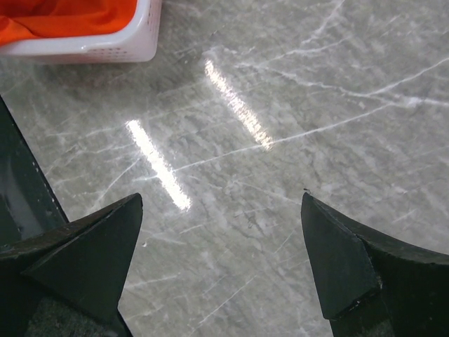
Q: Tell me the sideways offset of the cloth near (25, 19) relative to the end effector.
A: 22.8 cm to the left.
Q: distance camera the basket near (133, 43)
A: 29.0 cm.
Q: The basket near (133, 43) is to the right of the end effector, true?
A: No.
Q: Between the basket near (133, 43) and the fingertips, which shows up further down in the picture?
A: The fingertips.
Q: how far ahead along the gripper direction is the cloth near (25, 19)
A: 24.4 cm.
